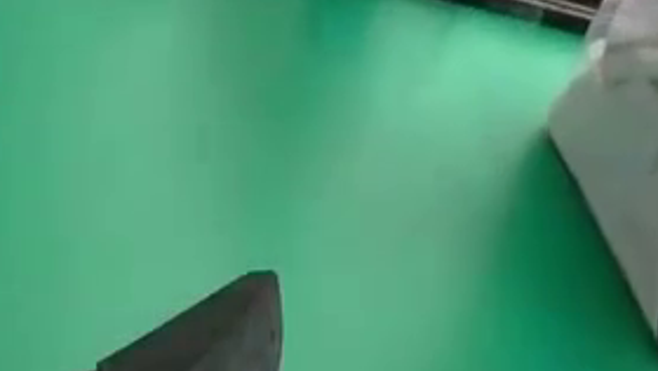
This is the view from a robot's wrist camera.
Question: Which has the larger depth value, pixel (24, 200) or pixel (5, 64)?
Answer: It's pixel (5, 64).

Question: How far is pixel (24, 200) away from pixel (304, 336)? Roughly is fine.
Answer: Approximately 14 cm.

Question: farther from camera: pixel (304, 336) than pixel (301, 104)?
Answer: no

Question: How far does pixel (196, 320) lie from the point of view of this shot? Roughly is fine.
Answer: Pixel (196, 320) sits about 9 cm away.

Question: I'd like to know the distance between pixel (5, 64) and pixel (367, 73). Roughly is fine.
Answer: Around 22 cm, point to point.

